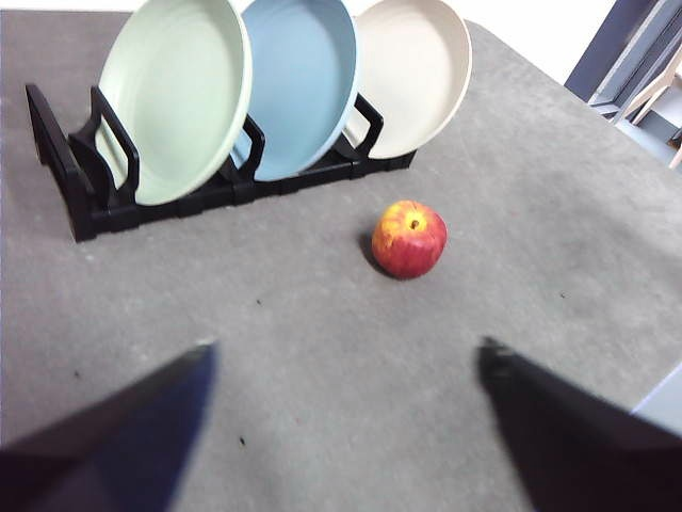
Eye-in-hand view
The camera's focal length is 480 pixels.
Input: Find x, y, z, in centimetres, such that the apple is at the fingertip point plus (x, y, z) along the camera axes x right, y up, z backward.
Output: 5.9, 4.9, -33.0
